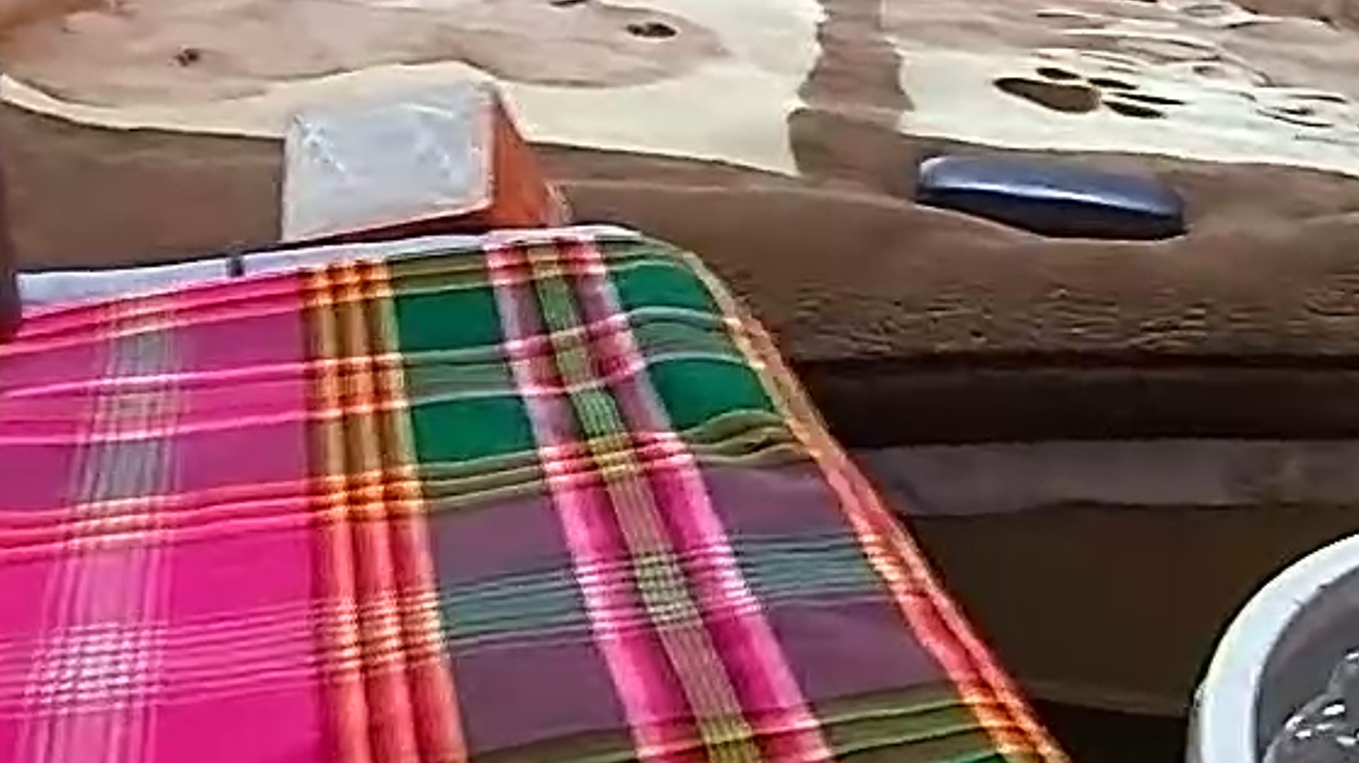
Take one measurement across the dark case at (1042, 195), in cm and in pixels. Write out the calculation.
True size ≈ 15.0 cm
Endpoints: (912, 186), (1186, 205)
Size in pixels = sqrt((1186 - 912)^2 + (205 - 186)^2) = 275 px
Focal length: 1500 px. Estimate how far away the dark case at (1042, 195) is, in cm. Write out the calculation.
Depth = focal length * true size / size in pixels = 1500 * 15.0 / 275 = 81.8 cm
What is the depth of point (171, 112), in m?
0.853
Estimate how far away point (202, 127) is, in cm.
83.4
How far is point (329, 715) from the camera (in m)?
0.316
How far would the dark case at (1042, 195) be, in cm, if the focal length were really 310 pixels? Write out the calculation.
Depth = focal length * true size / size in pixels = 310 * 15.0 / 275 = 16.9 cm
